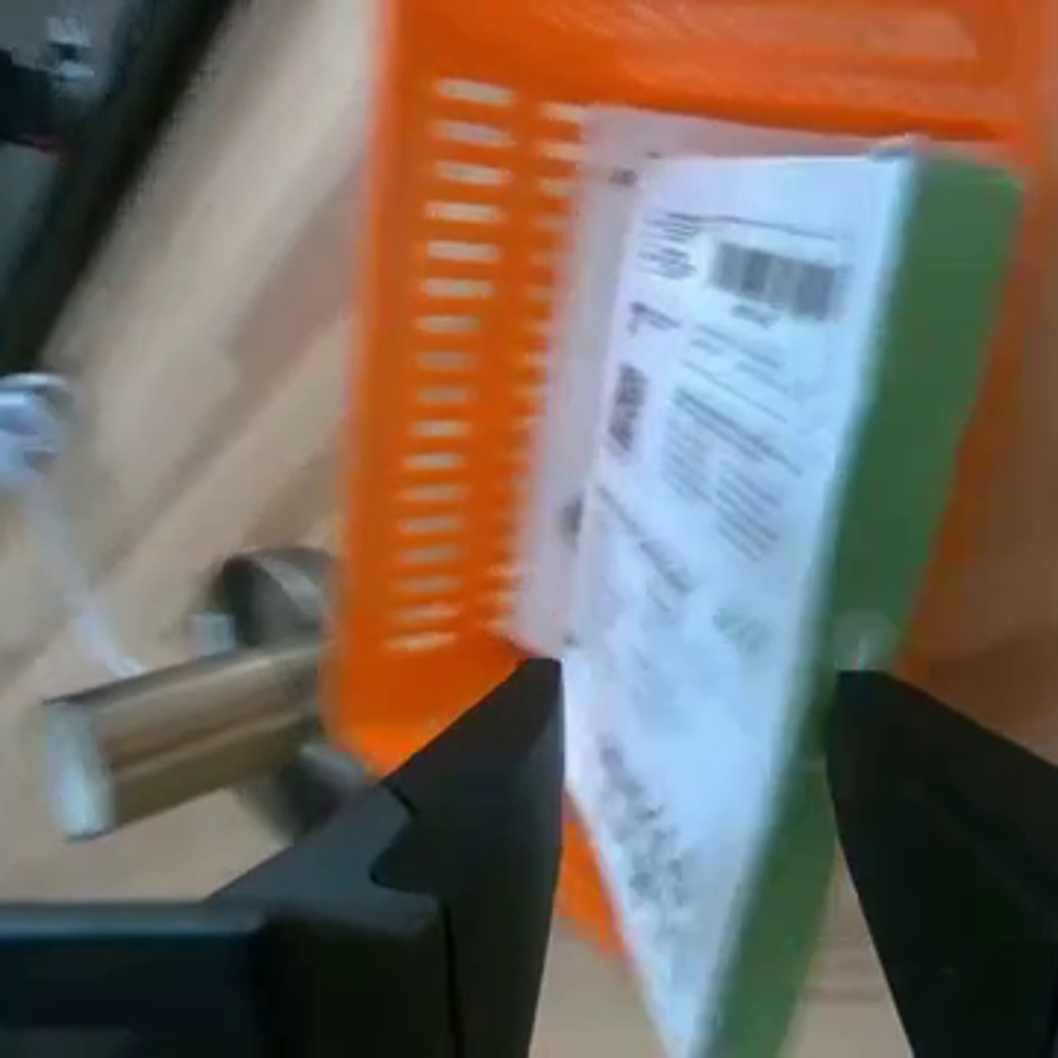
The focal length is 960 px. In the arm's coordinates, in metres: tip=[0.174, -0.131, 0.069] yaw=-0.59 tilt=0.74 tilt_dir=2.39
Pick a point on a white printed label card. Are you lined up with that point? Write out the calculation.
White printed label card: pixel (730, 442)
Spot straight below the gripper: (747, 678)
Gap right in the image: about -0.013 m
Gap up in the image: about 0.026 m
Image right, in the arm's axes = (cos(yaw), sin(yaw)) = (cos(-0.59), sin(-0.59)) = (0.831, -0.556)
Image up, in the arm's axes = (-sin(yaw), cos(yaw)) = (0.556, 0.831)
Move = gap right * image right + gap up * image up = -0.013 * (0.831, -0.556) + 0.026 * (0.556, 0.831) = (0.004, 0.029) m
Goal = tip + move = (0.174, -0.131) + (0.004, 0.029) = (0.178, -0.102) m
Distance to move = sqrt(0.004^2 + 0.029^2) = 0.029 m
Lined up (within 0.02 m)? 0.029 >= 0.02, so no
